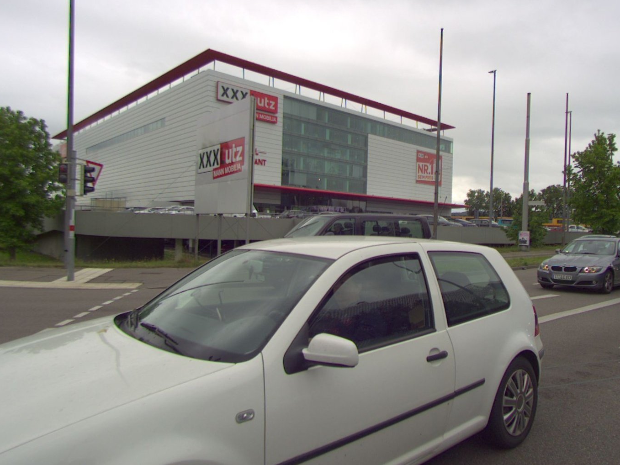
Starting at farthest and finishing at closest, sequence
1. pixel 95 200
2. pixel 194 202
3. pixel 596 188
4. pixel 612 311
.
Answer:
pixel 95 200 > pixel 596 188 > pixel 194 202 > pixel 612 311

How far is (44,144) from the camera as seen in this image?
26661mm

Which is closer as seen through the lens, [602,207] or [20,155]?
[20,155]

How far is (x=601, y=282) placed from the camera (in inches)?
434

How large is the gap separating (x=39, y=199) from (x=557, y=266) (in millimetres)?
26707

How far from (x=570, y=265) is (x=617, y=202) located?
113ft

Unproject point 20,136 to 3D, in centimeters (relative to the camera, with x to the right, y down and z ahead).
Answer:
(-1566, -502, 2558)

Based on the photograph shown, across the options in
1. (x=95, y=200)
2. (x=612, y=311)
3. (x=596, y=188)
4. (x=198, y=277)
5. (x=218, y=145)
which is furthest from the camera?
(x=95, y=200)

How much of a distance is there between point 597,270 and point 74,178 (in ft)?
46.1

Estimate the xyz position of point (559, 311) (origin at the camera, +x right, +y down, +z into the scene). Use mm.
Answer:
(4687, 1420, 8244)

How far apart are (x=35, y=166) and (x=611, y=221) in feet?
149

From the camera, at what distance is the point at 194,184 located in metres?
20.9

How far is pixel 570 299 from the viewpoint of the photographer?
9.87m

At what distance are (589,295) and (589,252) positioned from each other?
71.7 inches

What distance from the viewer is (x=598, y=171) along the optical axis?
40.2 m

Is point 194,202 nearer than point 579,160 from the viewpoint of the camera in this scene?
Yes

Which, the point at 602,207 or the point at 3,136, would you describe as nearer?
the point at 3,136

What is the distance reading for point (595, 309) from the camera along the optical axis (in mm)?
8735

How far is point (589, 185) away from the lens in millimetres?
40747

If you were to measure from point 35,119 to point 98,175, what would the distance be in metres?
17.0

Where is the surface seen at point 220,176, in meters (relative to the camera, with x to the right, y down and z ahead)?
(-3.60, -2.20, 18.73)

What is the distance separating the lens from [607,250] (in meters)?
13.5

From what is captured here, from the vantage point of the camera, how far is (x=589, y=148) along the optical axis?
134ft
